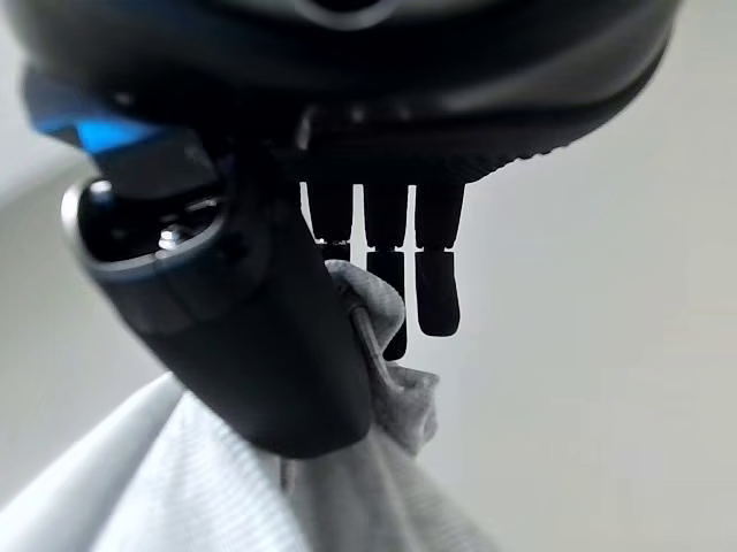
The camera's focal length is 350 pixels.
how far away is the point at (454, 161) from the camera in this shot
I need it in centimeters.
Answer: 6.9 centimeters
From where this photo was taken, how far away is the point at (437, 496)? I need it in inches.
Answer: 3.8 inches
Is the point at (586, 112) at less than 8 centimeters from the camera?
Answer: Yes
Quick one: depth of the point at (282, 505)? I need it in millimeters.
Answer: 77 millimeters
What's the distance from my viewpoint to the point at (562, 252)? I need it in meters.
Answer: 0.533 meters
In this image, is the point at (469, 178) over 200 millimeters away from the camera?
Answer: No
